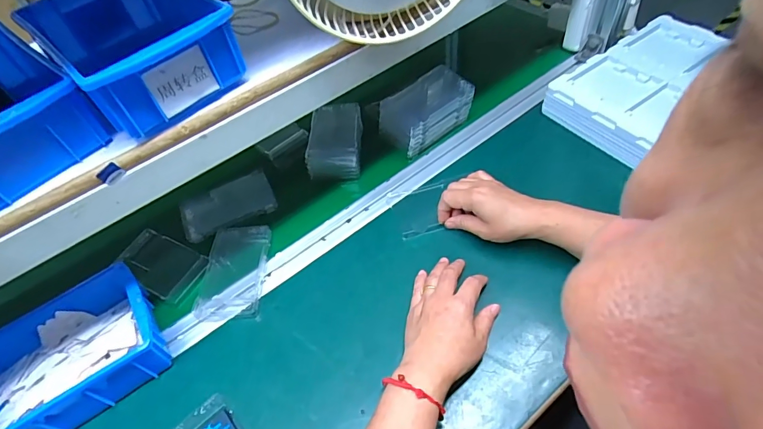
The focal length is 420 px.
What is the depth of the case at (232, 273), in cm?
53.9
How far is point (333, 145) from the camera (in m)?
0.61
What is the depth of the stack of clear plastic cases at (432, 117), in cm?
64.7
